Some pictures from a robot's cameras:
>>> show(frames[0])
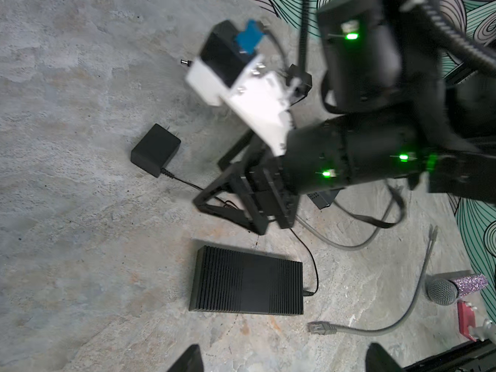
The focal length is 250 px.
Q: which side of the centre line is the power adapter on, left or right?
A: Left.
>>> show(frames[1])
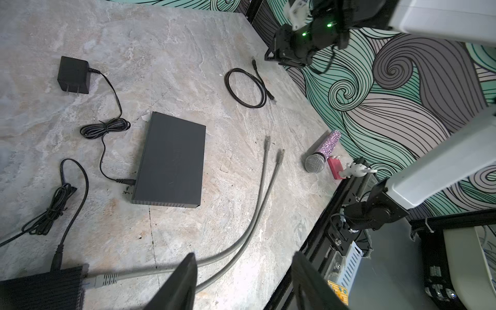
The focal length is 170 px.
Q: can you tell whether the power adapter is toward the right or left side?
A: Left.
